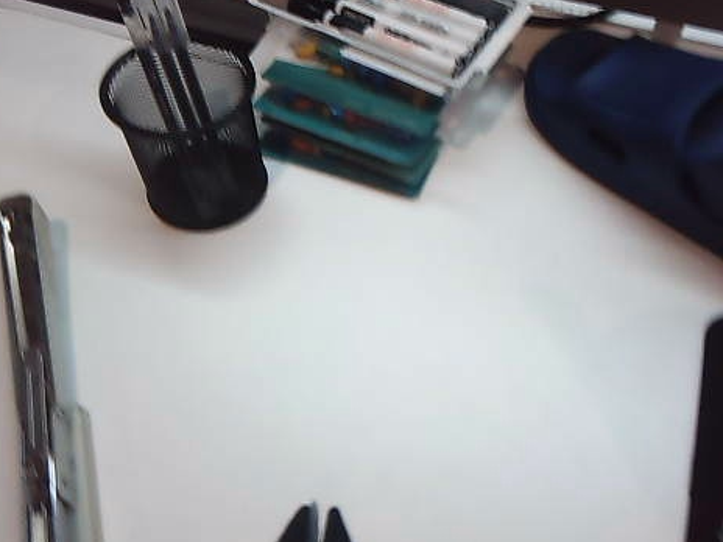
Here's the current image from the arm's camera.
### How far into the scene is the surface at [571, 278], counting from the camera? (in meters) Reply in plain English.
Seen from the camera, the surface at [571, 278] lies at a depth of 0.456 meters.

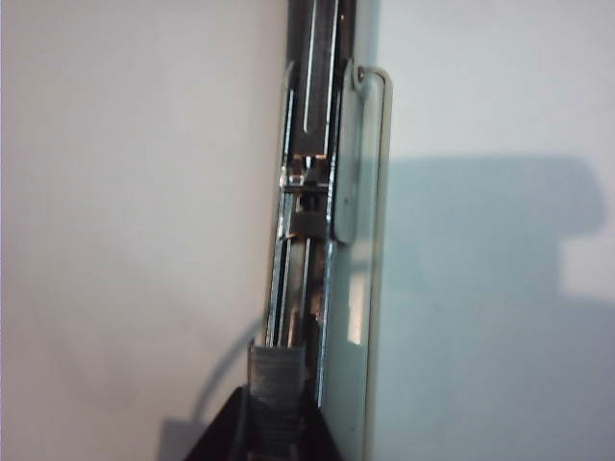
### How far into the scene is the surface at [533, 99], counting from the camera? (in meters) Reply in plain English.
Seen from the camera, the surface at [533, 99] lies at a depth of 0.134 meters.

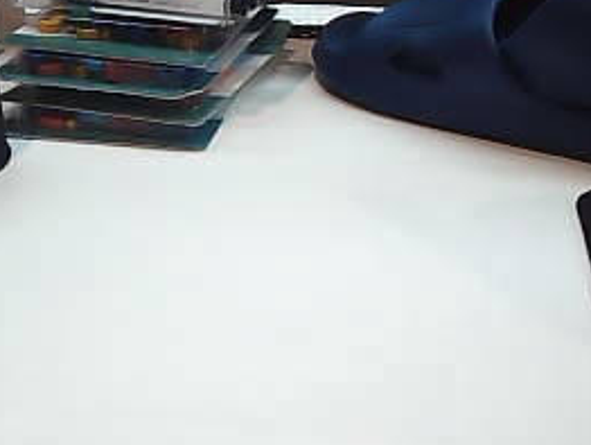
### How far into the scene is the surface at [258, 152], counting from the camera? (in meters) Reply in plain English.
Seen from the camera, the surface at [258, 152] lies at a depth of 0.577 meters.

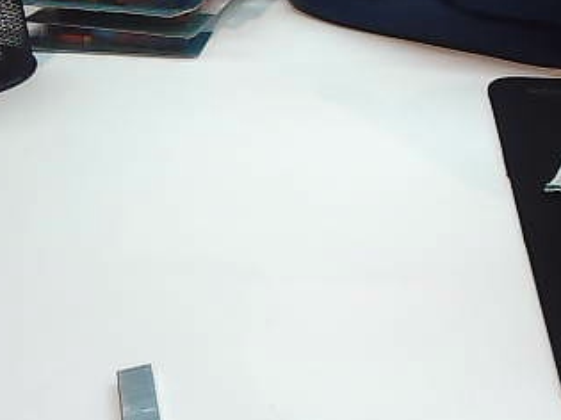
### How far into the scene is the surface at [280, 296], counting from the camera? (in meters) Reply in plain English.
Seen from the camera, the surface at [280, 296] lies at a depth of 0.356 meters.

